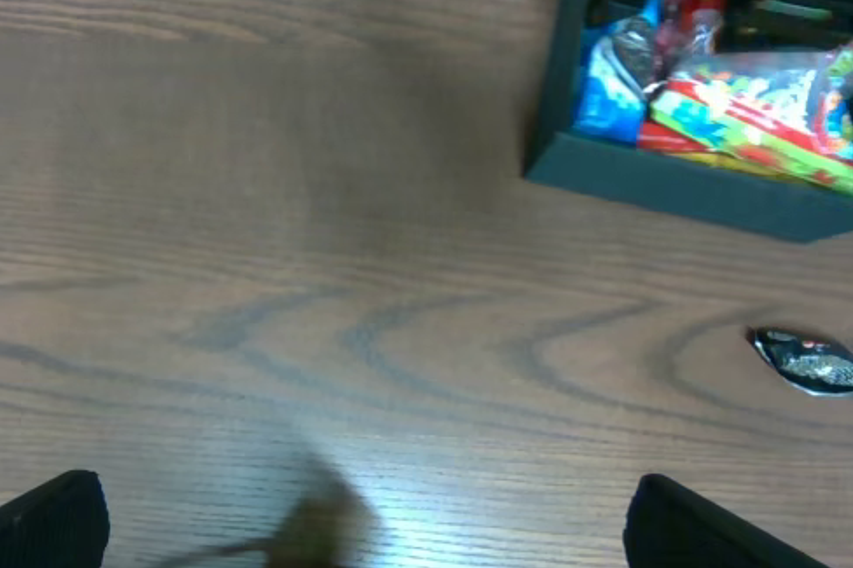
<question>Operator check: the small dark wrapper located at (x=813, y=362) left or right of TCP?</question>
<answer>right</answer>
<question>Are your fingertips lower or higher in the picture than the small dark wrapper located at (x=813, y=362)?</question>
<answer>lower</answer>
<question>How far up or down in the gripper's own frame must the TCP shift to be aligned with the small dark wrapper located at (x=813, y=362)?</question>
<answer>down 12.6 centimeters</answer>
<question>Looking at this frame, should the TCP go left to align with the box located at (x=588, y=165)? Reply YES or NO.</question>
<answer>NO</answer>
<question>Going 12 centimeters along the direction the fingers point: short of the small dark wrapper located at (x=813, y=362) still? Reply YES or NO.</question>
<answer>YES</answer>
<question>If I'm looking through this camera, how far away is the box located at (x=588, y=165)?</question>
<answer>35.2 centimeters</answer>
